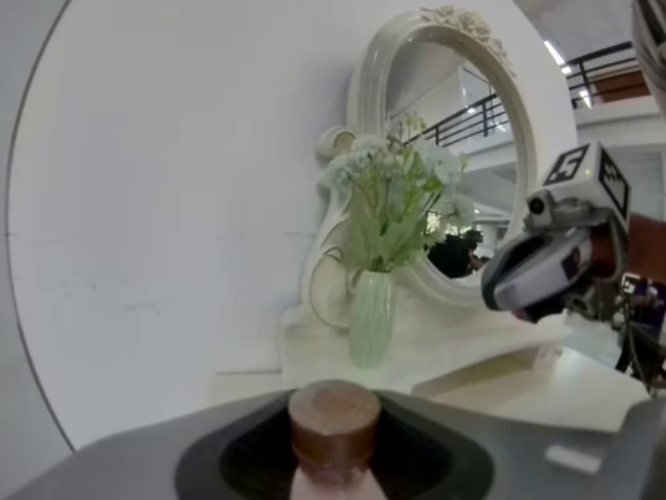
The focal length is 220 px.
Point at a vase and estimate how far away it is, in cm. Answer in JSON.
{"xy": [372, 319], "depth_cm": 26.6}
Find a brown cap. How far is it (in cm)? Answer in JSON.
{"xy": [334, 427], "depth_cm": 7.6}
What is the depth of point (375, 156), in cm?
21.5
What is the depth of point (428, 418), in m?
0.067
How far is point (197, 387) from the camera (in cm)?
35.3
